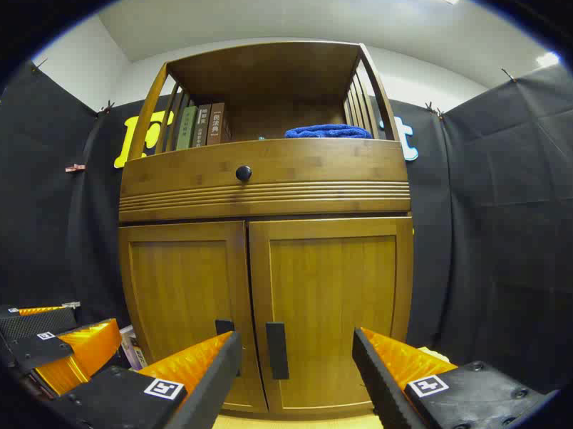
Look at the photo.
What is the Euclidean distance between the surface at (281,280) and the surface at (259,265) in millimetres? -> approximately 45mm
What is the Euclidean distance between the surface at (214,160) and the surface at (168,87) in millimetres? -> approximately 1282mm
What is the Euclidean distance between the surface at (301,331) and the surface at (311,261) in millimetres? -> approximately 143mm
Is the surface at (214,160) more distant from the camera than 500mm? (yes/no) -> no
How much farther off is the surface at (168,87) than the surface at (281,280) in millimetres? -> approximately 773mm
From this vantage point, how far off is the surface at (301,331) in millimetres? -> approximately 342mm
